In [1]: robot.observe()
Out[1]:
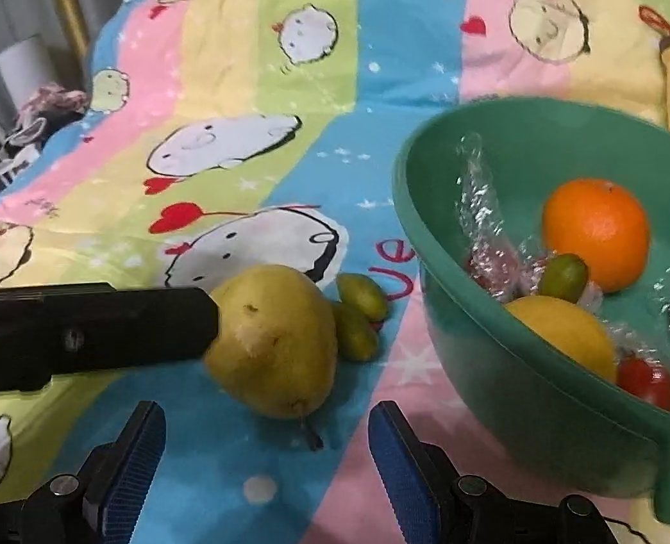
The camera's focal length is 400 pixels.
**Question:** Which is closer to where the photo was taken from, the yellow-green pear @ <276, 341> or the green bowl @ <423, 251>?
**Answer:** It's the green bowl.

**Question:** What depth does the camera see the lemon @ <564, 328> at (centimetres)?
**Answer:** About 11cm.

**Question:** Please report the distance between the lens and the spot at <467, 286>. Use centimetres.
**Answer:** The camera is 9cm from the spot at <467, 286>.

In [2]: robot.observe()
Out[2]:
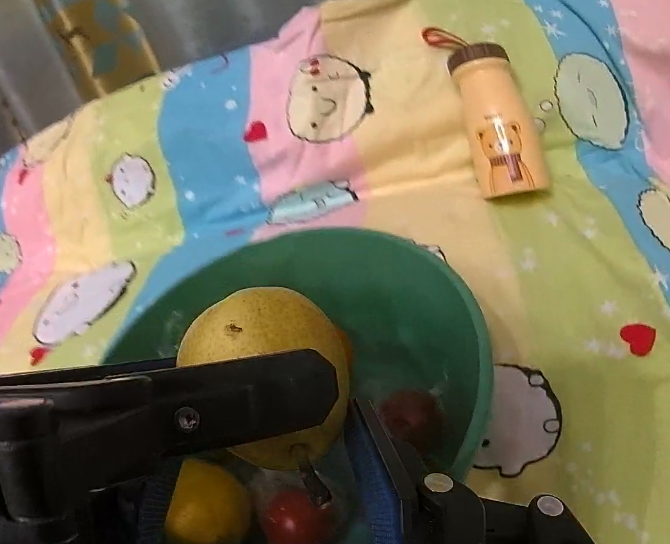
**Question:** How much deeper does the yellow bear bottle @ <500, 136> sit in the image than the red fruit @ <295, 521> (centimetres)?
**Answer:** Something like 15cm.

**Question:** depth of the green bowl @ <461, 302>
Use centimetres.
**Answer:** Around 16cm.

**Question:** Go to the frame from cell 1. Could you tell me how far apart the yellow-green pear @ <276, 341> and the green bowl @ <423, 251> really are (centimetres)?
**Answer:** Looks like 6cm.

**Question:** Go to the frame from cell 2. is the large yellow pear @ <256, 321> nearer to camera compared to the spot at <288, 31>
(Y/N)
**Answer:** Y

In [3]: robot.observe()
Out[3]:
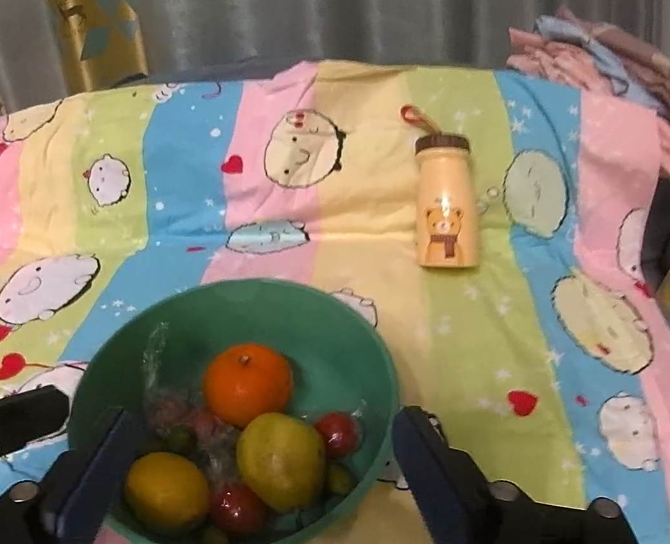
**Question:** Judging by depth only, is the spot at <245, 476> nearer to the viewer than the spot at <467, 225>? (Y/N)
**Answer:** Y

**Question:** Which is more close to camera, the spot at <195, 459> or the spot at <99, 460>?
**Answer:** The spot at <99, 460> sits closer.

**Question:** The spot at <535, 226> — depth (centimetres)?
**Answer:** I'd say 46cm.

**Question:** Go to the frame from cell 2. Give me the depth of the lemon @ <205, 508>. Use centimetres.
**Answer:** It's 15cm away.

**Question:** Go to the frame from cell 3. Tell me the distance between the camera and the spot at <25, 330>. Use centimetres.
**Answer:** Estimated at 35cm.

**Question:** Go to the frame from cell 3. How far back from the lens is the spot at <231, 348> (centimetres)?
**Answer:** Approximately 28cm.

